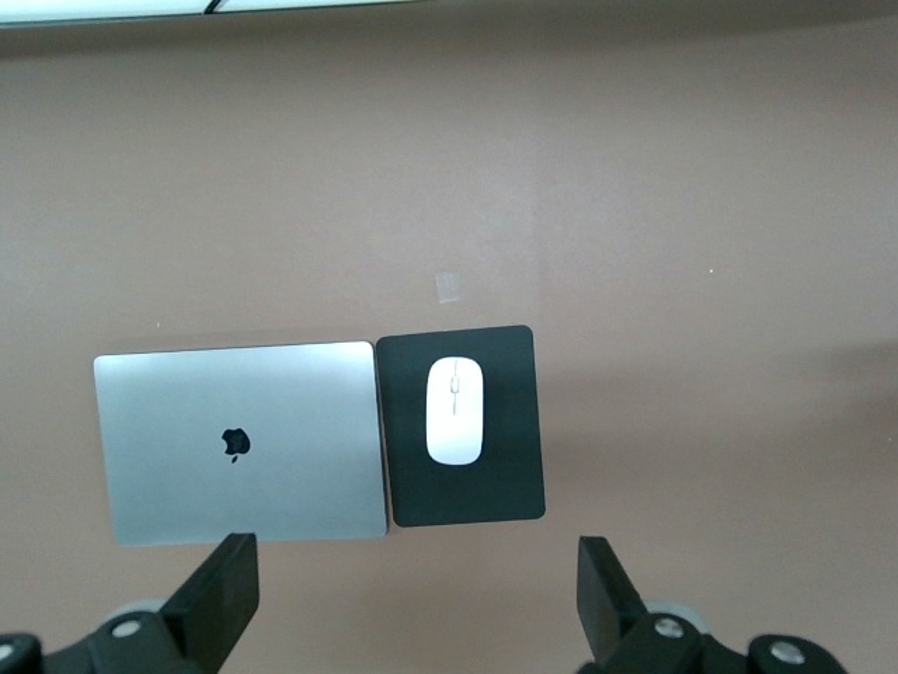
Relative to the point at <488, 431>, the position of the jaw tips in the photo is lower.
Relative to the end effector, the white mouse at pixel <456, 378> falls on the right.
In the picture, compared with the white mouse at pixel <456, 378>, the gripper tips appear lower.
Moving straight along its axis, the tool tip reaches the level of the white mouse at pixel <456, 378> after 0.402 meters.
